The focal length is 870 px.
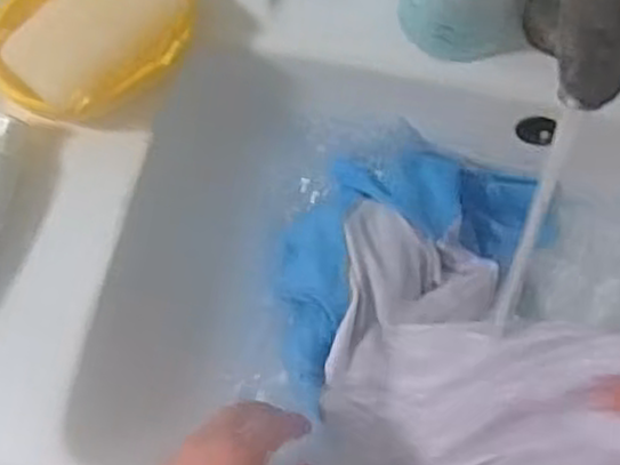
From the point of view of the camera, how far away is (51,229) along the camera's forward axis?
1.731 feet

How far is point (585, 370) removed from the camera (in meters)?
0.500

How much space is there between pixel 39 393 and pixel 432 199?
280 millimetres

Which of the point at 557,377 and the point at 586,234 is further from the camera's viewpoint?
the point at 586,234

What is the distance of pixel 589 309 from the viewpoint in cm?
61.1

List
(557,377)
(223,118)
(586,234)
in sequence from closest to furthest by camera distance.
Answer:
(557,377) → (223,118) → (586,234)

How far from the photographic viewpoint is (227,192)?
57.8cm

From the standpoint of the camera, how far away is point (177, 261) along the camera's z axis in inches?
21.92

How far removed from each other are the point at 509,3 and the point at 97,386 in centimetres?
33.4

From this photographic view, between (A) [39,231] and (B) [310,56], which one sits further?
(B) [310,56]

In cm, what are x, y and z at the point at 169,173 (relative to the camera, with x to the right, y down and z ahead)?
(-8.9, -3.8, 55.0)

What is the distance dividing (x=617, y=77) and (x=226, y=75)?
0.840 feet

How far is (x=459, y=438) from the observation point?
1.680ft

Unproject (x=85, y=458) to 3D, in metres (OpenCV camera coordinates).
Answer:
(-0.129, 0.130, 0.500)

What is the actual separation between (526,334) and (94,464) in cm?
26.6

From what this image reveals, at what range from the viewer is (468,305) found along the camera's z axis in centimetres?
57.2

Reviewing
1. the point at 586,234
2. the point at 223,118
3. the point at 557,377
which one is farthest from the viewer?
the point at 586,234

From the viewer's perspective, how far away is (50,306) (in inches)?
20.33

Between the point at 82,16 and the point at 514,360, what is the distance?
32.4 centimetres

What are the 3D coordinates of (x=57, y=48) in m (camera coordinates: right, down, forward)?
(-0.144, -0.105, 0.500)

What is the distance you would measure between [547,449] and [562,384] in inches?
1.54

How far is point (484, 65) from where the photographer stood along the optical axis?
1.956 ft

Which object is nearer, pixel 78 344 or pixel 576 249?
pixel 78 344
